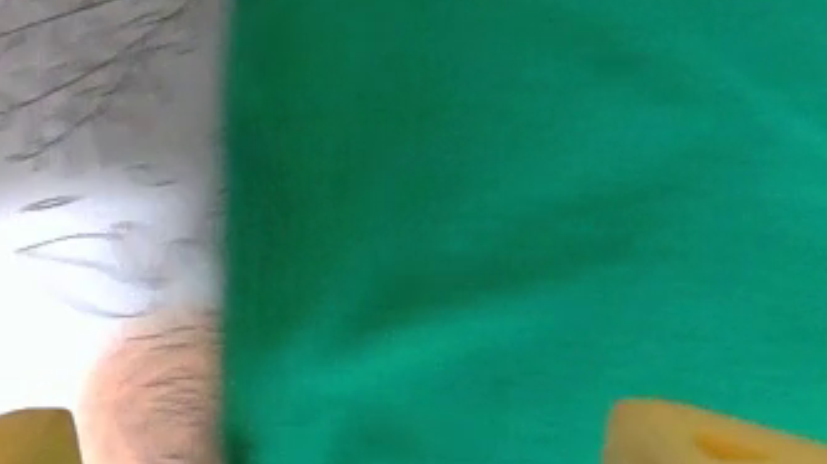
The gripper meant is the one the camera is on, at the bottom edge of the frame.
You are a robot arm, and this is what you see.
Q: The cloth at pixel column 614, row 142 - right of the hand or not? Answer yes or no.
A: Yes.
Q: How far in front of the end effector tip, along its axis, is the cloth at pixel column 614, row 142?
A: 2.7 in.
